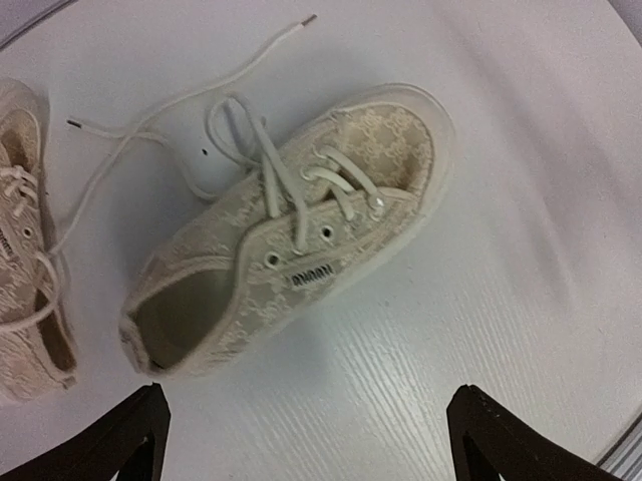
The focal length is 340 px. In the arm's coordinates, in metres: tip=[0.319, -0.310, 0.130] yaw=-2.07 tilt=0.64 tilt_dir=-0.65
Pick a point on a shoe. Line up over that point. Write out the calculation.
Shoe: at (36, 348)
Where the gripper would land: (293, 348)
Gap right in the image ~ -0.170 m
Gap up in the image ~ -0.007 m
Image right, in the arm's axes = (cos(yaw), sin(yaw)) = (cos(-2.07), sin(-2.07)) = (-0.479, -0.878)
Image up, in the arm's axes = (-sin(yaw), cos(yaw)) = (0.878, -0.479)
Move = gap right * image right + gap up * image up = -0.170 * (-0.479, -0.878) + (-0.007) * (0.878, -0.479) = (0.075, 0.153) m
Target = tip + move = (0.319, -0.310) + (0.075, 0.153) = (0.394, -0.157) m
Length of the move = sqrt(0.075**2 + 0.153**2) = 0.170 m
Lined up before the move (within 0.02 m)? 0.170 >= 0.02, so no
